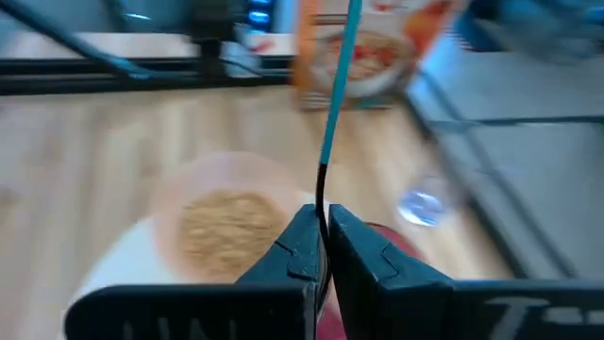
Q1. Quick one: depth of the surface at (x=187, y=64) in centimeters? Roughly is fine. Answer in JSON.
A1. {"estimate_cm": 59}

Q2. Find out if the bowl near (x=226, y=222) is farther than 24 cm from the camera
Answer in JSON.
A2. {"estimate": true}

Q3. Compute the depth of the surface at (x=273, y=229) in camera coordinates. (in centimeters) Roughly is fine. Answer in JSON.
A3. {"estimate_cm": 38}

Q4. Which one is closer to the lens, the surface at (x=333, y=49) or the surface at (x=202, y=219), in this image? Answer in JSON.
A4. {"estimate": "surface at (x=202, y=219)"}

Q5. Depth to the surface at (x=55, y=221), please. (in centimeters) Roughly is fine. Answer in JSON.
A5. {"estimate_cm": 39}

